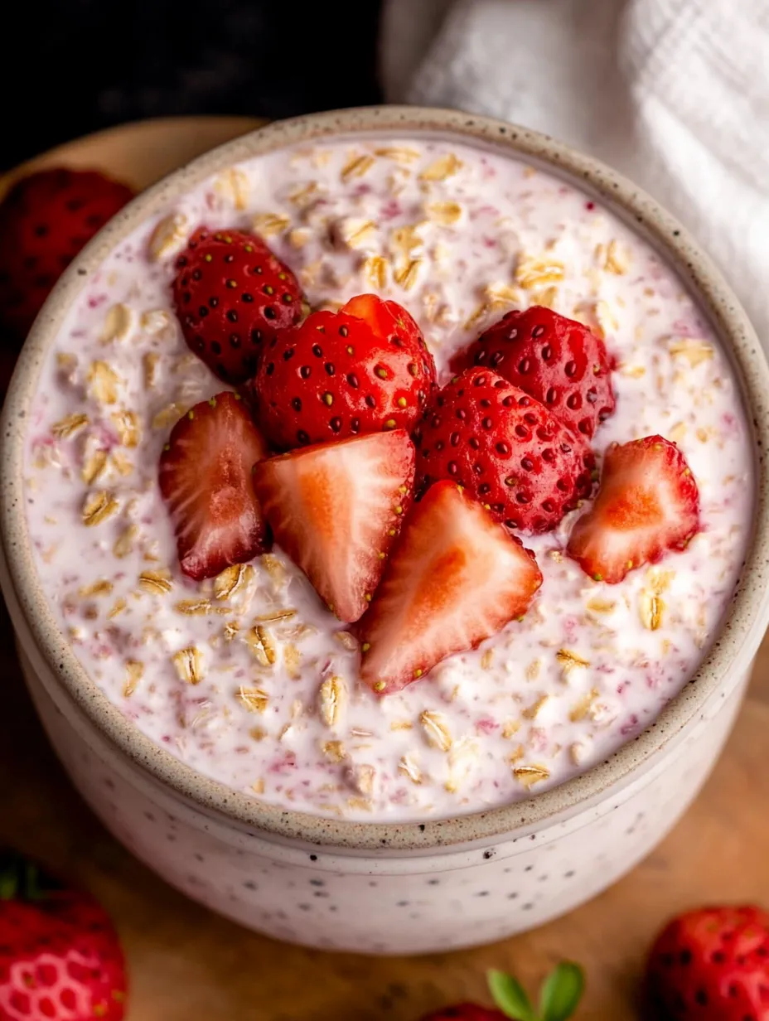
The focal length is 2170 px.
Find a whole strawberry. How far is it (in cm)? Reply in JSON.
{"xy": [343, 374], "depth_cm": 32.0}
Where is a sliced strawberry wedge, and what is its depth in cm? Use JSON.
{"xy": [442, 589], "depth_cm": 31.5}
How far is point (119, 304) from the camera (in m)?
0.349
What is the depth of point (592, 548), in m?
0.322
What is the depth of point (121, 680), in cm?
32.1
